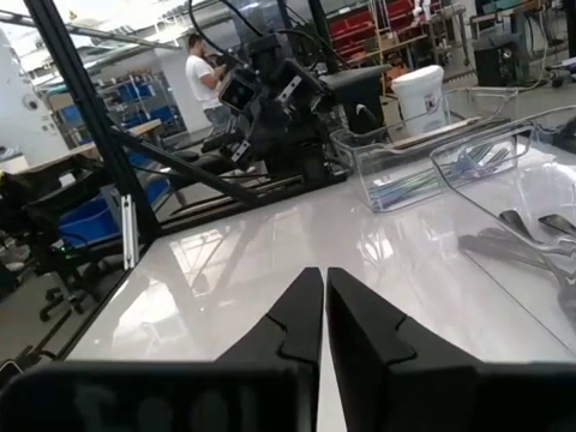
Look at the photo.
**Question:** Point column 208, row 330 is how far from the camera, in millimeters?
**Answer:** around 431 millimeters

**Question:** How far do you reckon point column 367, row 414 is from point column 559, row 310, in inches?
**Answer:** around 12.5 inches

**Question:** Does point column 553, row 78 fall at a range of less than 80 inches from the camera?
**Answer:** no

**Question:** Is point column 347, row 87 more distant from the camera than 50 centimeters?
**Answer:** yes

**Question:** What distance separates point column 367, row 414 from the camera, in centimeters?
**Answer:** around 6.7 centimeters

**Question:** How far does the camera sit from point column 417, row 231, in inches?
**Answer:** around 19.1 inches

